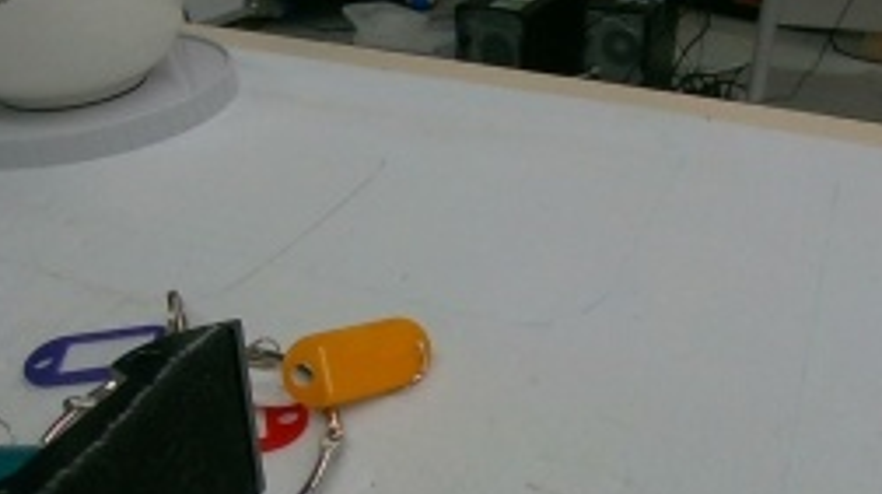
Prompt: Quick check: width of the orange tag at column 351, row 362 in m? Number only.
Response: 0.022

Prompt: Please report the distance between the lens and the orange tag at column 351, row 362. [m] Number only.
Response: 0.226

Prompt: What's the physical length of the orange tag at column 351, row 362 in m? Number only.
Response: 0.044

